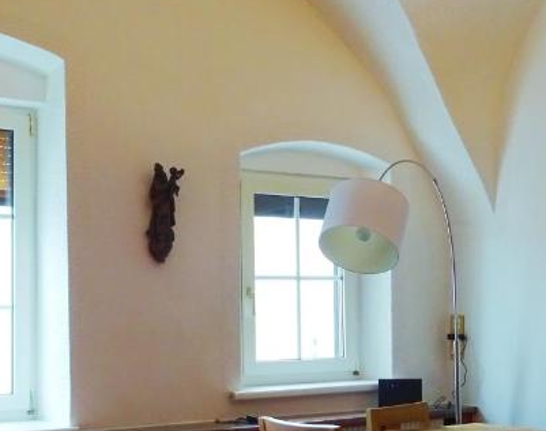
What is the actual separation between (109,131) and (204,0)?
844 mm

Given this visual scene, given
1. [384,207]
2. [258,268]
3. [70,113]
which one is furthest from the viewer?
[258,268]

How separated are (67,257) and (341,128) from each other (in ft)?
5.37

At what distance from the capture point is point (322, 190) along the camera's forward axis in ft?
16.7

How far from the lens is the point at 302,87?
486 centimetres

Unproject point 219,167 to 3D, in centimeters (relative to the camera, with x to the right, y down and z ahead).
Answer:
(-25, -23, 454)

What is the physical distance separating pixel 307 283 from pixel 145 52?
4.87ft

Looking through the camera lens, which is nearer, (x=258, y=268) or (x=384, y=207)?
(x=384, y=207)

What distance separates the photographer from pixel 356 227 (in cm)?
333

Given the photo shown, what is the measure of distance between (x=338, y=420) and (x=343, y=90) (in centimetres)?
169

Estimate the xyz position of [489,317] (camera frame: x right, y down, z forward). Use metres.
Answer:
(1.15, 0.54, 5.05)

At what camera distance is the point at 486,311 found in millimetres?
5069

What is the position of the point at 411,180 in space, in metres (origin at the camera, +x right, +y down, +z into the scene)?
(0.76, -0.19, 5.22)

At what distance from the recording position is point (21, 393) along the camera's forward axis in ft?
13.8

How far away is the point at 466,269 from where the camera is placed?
5222mm

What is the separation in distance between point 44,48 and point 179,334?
4.53 ft

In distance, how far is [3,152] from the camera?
4.29 metres

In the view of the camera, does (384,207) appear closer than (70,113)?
Yes

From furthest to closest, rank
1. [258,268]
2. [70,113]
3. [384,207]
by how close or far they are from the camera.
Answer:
[258,268]
[70,113]
[384,207]

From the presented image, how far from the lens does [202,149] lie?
4487 millimetres

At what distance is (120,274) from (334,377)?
4.76 ft

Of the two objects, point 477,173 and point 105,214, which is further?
point 477,173

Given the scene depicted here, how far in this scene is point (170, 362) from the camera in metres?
4.30
